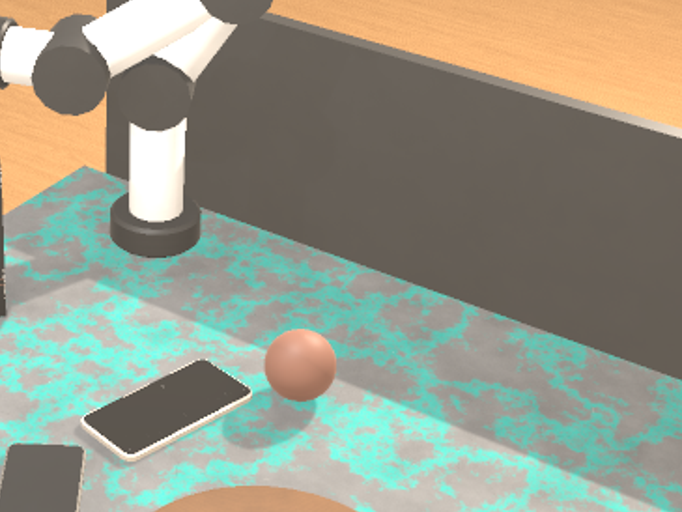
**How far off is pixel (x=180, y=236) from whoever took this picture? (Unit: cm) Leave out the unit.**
162

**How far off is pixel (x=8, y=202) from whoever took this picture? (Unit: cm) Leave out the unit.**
289

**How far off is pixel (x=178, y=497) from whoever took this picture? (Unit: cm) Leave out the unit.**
130

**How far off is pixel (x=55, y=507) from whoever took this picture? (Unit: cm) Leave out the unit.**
126

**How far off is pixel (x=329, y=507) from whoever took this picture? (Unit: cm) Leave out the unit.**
128

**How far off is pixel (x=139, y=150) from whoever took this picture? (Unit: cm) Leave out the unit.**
158

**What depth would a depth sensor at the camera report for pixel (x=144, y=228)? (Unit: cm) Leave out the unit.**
161

